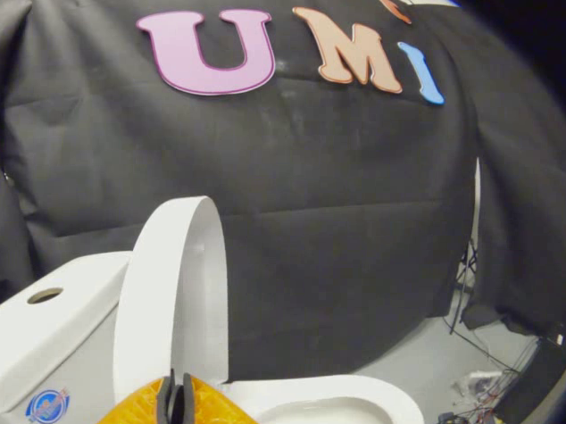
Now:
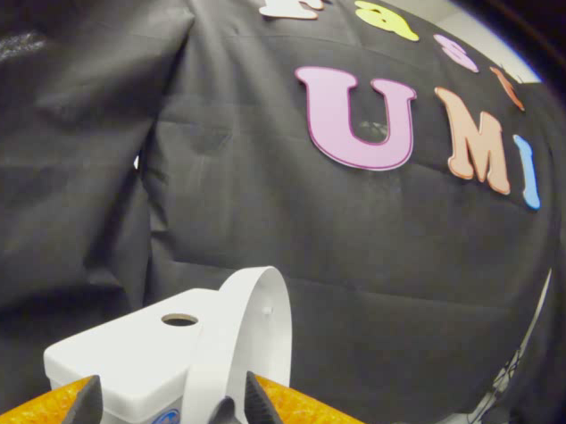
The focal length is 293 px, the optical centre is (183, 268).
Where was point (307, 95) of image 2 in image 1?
[151, 41]
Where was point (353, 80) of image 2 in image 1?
[198, 17]
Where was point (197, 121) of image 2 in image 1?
[44, 97]
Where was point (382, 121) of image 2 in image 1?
[237, 47]
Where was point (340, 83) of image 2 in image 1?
[185, 22]
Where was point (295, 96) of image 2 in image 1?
[140, 45]
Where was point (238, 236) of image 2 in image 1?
[113, 193]
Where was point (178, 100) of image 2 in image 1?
[21, 83]
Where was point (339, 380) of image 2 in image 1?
[276, 313]
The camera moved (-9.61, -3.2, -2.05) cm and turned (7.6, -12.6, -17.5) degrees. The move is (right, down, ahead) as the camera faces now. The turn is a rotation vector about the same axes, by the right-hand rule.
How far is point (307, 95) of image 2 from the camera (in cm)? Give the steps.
Same point in image 1: (151, 41)
Lens distortion: too large to triangulate
Depth: about 54.3 cm
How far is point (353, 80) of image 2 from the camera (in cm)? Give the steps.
Same point in image 1: (198, 17)
Lens distortion: too large to triangulate
Depth: about 48.5 cm
